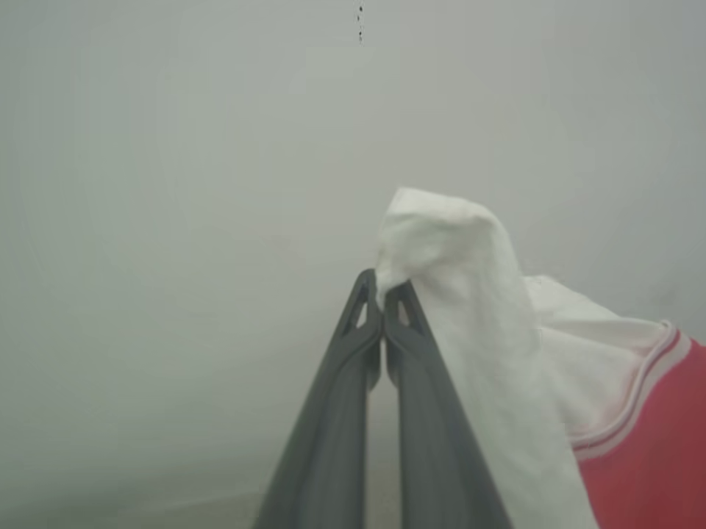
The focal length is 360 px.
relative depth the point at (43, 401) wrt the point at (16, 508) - 127 mm.
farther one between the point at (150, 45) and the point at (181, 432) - The point at (181, 432).
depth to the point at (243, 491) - 416 mm.
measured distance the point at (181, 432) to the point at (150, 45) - 512 mm.
